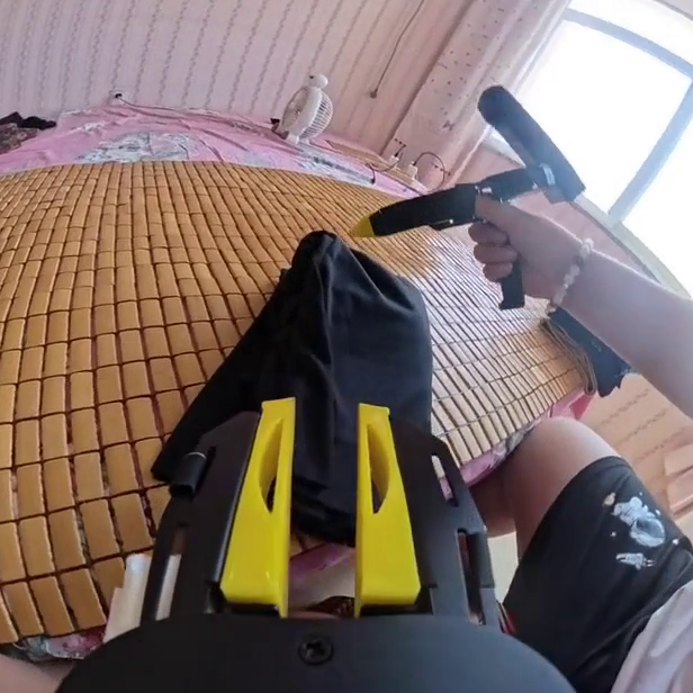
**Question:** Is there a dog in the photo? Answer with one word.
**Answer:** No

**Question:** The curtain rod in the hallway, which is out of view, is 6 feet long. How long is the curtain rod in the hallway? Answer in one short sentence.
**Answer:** The curtain rod in the hallway is 6 feet long.

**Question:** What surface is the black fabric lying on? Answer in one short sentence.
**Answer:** It is lying on a tan mat made of small rectangular tiles, spread over a bed.

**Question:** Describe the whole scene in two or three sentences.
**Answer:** A gripper with yellow jaws points at a bundle of black fabric on a bed covered by a tan tiled mat. To the right, a person wearing a beaded bracelet and black shorts holds a black handheld device with a yellow tip. A small white fan, pink bedding and a bright window are in the background.

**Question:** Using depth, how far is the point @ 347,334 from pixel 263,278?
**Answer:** 0.151 m

